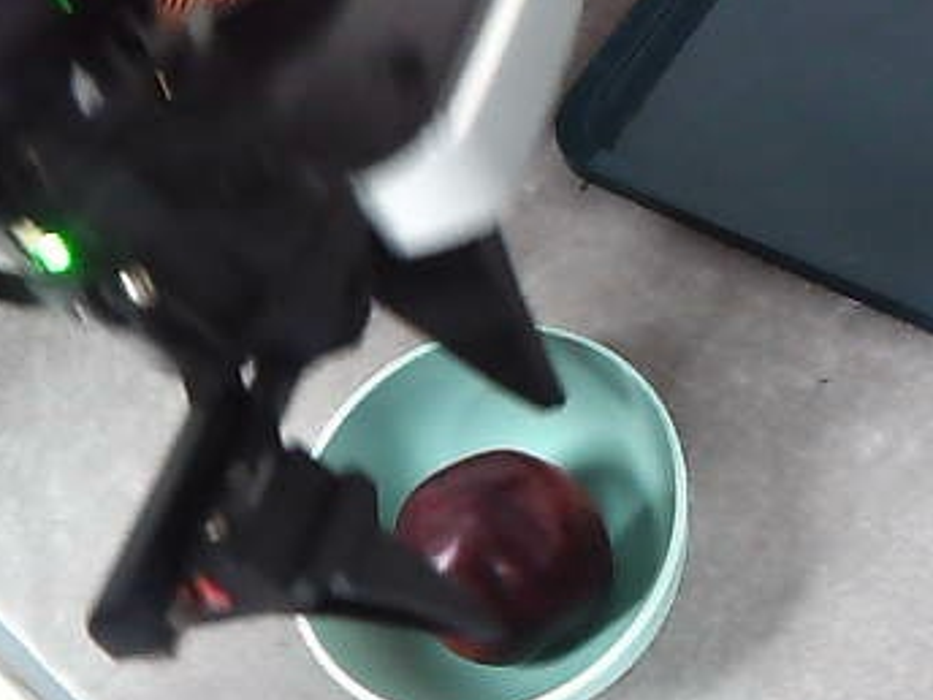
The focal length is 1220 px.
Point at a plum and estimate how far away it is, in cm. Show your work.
Pixel: (503, 522)
Opposite edges: (468, 459), (554, 650)
Span in the image = √((554 − 468)² + (650 − 459)²) = 209 px
Physical span ≈ 6.0 cm
Distance = focal length × physical span ÷ span in the image = 1220 × 6.0 ÷ 209 = 35.0 cm
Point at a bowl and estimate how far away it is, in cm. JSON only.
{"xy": [424, 413], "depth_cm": 38.5}
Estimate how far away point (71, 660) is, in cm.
44.4
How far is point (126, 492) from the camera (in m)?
0.465
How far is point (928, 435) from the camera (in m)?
0.356
